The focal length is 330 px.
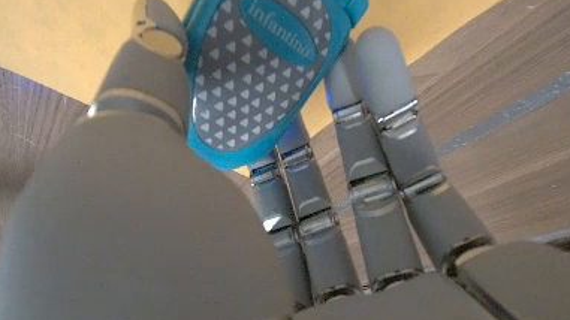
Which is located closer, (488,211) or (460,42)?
(460,42)

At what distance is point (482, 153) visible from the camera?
12.61 inches

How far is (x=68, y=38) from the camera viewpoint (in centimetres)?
22.7

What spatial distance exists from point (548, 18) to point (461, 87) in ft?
0.186

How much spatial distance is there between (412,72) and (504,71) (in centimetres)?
6.3

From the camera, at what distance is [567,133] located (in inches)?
11.81

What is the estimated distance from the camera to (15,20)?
8.57 inches

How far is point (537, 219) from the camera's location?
0.415 metres

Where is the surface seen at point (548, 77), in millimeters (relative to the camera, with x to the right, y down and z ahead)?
(184, -51, 254)

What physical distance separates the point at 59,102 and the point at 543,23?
0.349 metres

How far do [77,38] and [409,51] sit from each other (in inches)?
8.66

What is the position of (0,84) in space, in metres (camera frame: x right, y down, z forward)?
(-0.227, -0.054, 0.263)

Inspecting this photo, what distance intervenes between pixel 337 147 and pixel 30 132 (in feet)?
0.939

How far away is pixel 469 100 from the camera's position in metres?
0.271

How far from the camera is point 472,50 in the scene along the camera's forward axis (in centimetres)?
23.7

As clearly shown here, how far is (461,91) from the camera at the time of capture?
0.265 metres

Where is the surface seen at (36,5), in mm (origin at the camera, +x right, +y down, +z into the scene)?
(-152, -86, 210)

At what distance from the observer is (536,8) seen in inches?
8.49

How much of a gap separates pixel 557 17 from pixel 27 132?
16.30 inches
